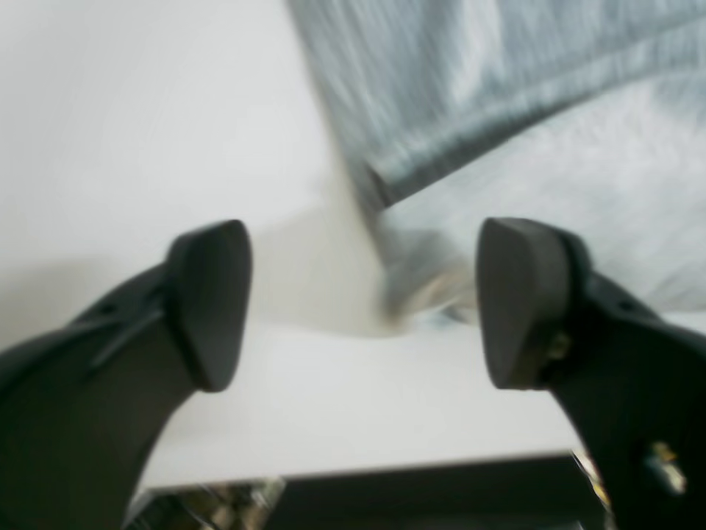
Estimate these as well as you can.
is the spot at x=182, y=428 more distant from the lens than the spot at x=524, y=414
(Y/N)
Y.

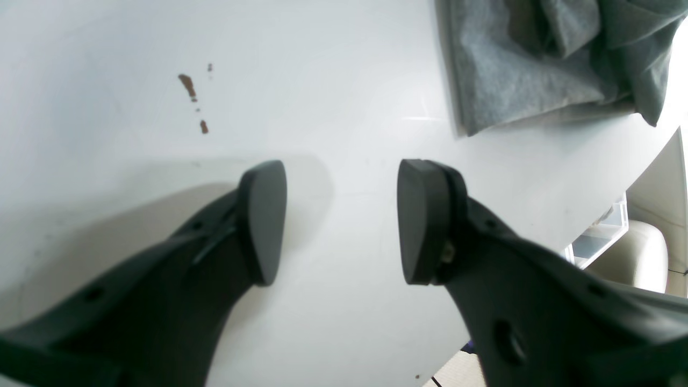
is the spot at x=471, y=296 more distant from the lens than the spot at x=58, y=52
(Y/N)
N.

